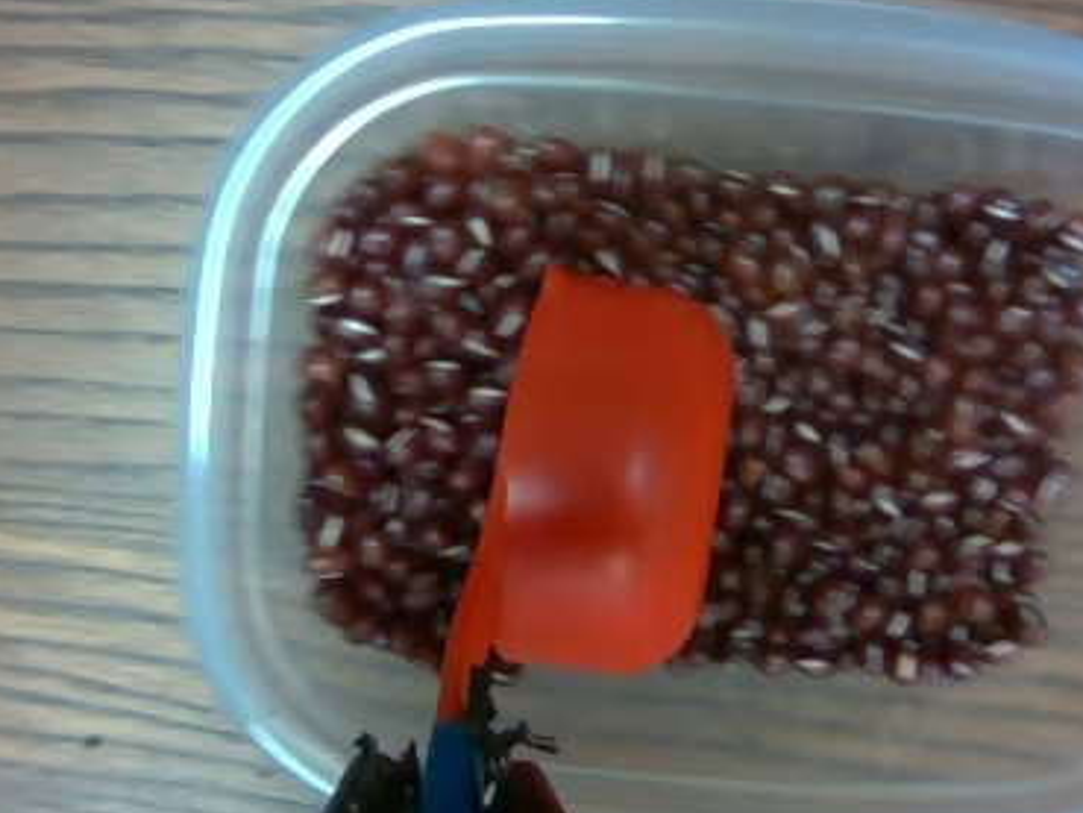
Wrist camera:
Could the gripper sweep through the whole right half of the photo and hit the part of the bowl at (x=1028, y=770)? yes
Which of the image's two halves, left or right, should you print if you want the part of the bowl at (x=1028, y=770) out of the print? left
